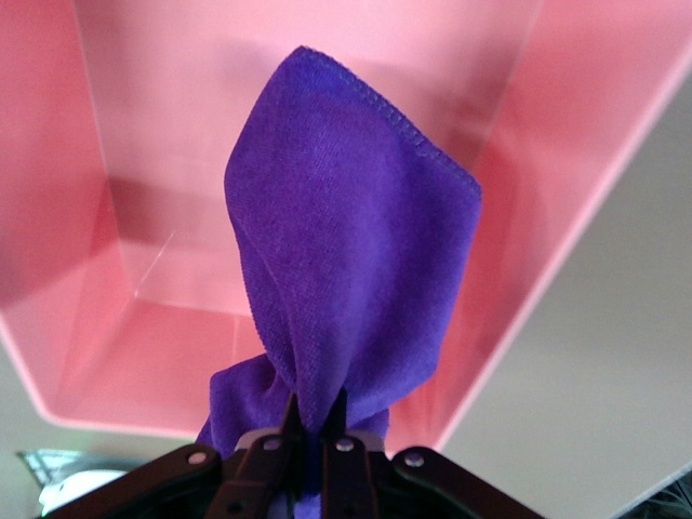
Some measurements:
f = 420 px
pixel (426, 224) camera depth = 0.157 meters
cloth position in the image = (346, 260)
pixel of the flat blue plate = Not in the image
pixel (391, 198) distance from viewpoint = 0.153 meters
